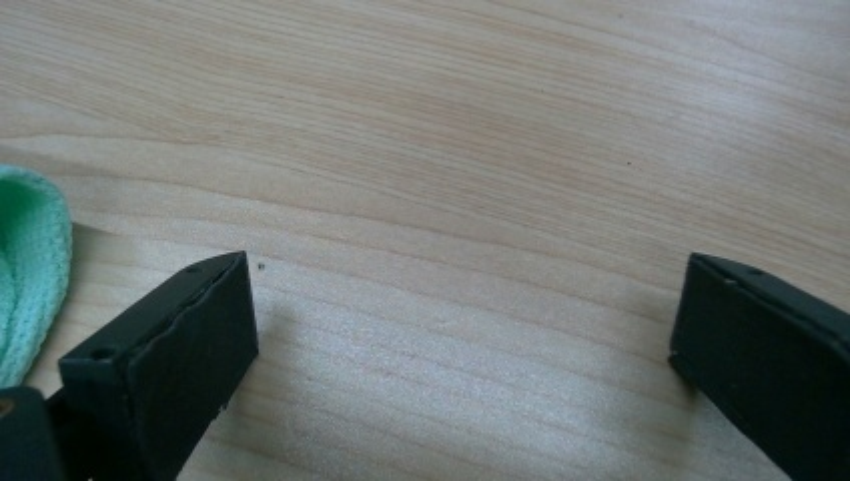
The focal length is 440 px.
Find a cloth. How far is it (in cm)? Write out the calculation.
Pixel: (33, 207)
Opposite edges: (36, 175), (36, 355)
Size in pixels = 355 − 175 = 180 px
True size ≈ 3.9 cm
Distance from the camera = focal length × true size ÷ size in pixels = 440 × 3.9 ÷ 180 = 9.5 cm
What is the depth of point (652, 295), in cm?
10.0
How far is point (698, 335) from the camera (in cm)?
7.6
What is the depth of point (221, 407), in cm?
7.2
